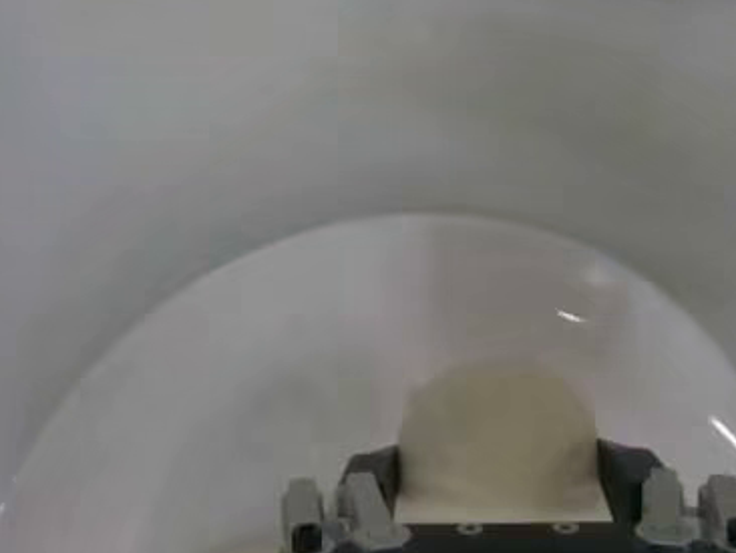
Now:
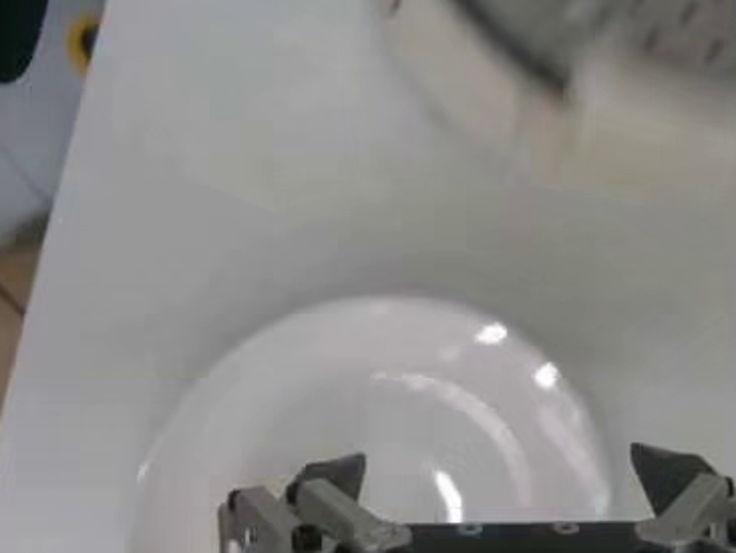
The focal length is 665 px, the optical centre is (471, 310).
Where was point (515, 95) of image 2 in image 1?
out of view
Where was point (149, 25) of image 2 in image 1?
out of view
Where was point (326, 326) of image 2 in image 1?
[295, 273]
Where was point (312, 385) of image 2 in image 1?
[285, 379]
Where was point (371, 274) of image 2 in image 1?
[365, 185]
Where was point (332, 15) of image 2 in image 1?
out of view
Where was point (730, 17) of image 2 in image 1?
out of view
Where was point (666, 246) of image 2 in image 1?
out of view
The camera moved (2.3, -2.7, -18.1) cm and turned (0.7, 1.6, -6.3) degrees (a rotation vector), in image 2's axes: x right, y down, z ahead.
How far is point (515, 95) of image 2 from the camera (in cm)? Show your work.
Same point in image 1: out of view, so can't triangulate
Estimated depth ≈ 34.2 cm
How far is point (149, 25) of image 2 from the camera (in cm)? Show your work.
Same point in image 1: out of view, so can't triangulate
Estimated depth ≈ 41.1 cm
